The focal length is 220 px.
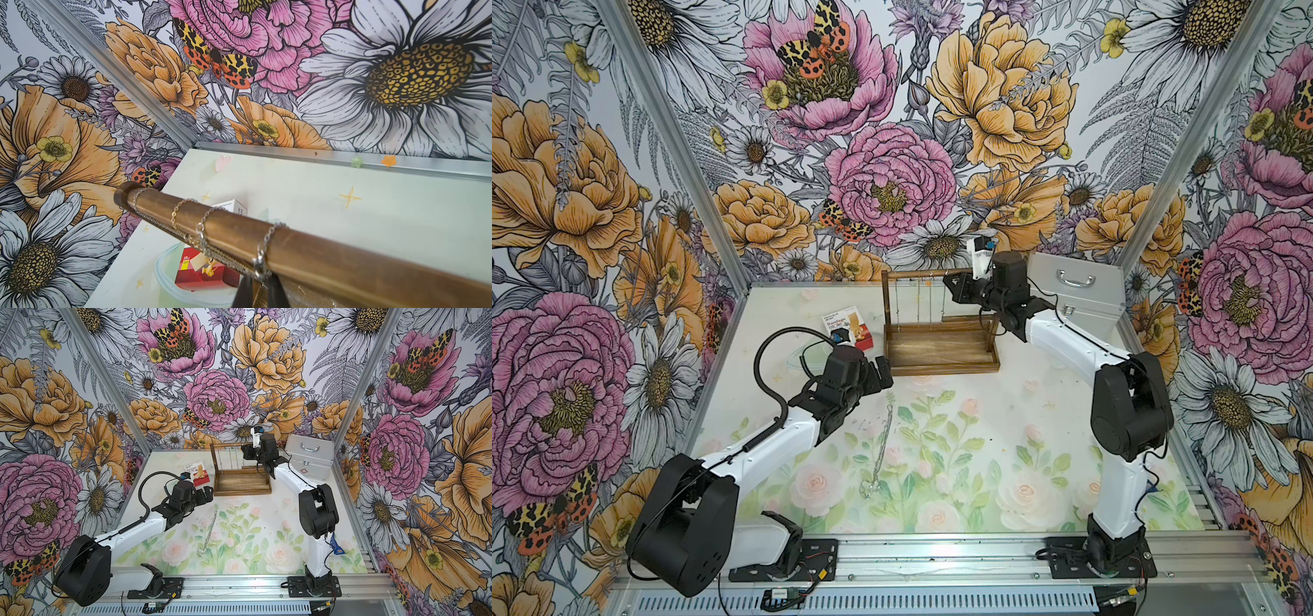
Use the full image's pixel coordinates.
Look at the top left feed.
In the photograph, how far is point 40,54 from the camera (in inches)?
20.62

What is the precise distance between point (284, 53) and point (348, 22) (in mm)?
92

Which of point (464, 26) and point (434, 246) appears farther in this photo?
point (434, 246)

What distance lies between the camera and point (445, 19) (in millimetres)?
193

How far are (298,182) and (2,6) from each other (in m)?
0.677

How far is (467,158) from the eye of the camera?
0.290m

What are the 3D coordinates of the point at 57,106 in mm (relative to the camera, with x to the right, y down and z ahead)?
(-439, -104, 550)

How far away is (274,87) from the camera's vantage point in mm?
374

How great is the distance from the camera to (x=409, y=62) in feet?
0.771

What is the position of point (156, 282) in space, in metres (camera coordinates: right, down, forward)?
(-0.183, 0.247, 0.469)

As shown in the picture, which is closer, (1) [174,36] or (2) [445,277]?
(2) [445,277]

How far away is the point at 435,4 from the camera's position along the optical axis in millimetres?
189

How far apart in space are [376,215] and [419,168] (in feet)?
0.310

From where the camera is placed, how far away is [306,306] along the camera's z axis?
286mm

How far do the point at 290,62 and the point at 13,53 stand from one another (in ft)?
1.907

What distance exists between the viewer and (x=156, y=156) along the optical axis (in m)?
0.716

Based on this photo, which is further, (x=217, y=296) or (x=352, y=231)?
(x=217, y=296)
